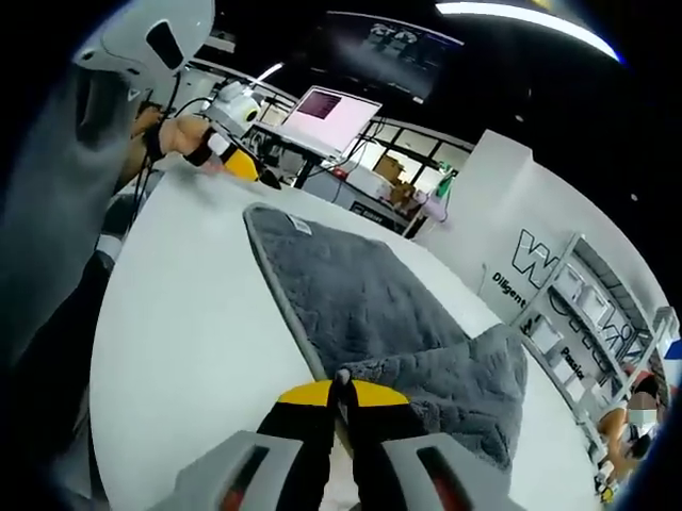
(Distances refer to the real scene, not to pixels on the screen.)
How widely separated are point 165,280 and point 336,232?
0.304 meters

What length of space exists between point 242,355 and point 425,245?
280.8cm

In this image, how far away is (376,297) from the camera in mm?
262

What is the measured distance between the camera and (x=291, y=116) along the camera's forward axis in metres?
0.698

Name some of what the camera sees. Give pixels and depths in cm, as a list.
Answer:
- monitor (325, 112): 64.0 cm
- towel (341, 293): 22.5 cm

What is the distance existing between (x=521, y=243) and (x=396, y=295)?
8.520ft

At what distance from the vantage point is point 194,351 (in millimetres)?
98

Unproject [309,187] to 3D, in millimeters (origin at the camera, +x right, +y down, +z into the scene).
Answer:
(-388, -1028, 2490)

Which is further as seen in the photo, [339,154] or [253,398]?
[339,154]

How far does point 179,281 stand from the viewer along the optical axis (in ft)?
0.415

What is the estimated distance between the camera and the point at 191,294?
12.6 centimetres

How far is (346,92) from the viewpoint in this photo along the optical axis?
619 mm

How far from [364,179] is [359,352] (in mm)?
2223

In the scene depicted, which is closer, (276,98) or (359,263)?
(359,263)

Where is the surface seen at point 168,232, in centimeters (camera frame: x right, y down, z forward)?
(-15.4, -3.8, 15.4)

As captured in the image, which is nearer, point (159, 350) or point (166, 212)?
point (159, 350)

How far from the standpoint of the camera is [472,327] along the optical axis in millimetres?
441

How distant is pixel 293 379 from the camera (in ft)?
0.405
